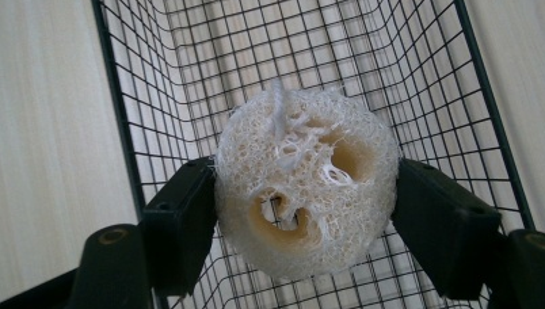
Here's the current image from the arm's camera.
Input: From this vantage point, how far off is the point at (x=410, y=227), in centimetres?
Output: 8.6
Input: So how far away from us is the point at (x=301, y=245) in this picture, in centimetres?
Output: 8.6
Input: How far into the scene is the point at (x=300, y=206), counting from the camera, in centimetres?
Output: 8.5
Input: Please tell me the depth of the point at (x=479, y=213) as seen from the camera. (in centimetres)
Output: 6.6
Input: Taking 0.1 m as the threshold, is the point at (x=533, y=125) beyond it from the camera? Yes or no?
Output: yes
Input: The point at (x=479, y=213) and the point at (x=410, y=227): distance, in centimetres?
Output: 2.2
